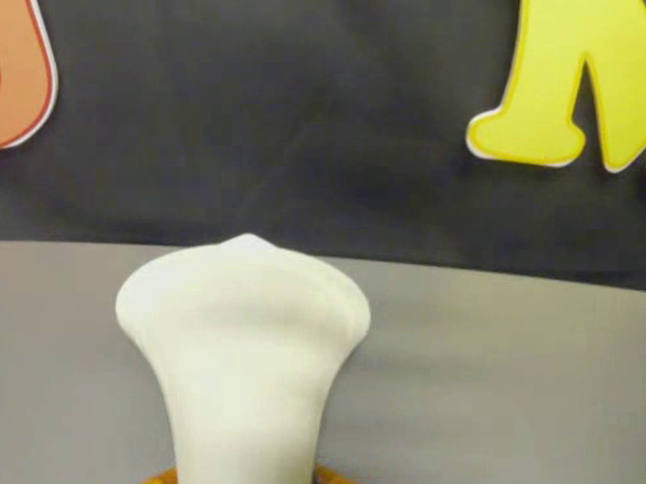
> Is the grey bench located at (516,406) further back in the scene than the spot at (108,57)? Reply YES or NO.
NO
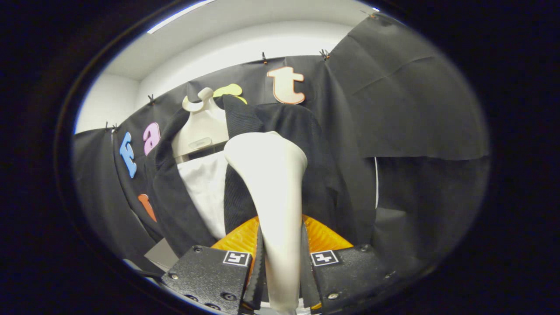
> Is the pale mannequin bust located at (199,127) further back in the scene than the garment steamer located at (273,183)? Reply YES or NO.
YES
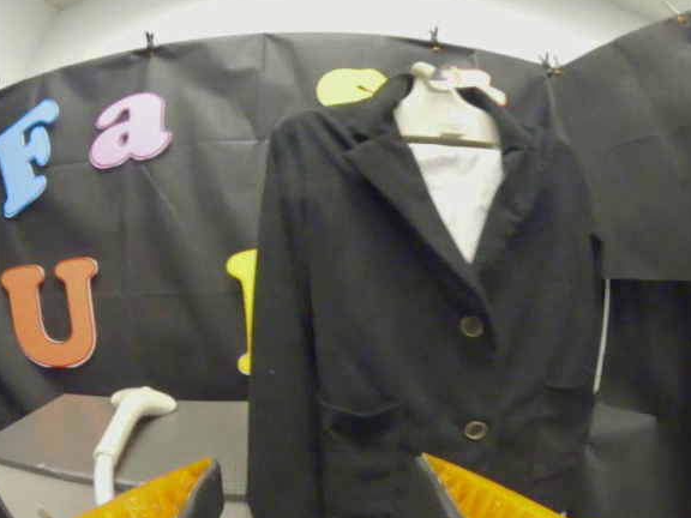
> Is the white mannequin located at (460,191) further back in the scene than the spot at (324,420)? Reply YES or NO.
YES
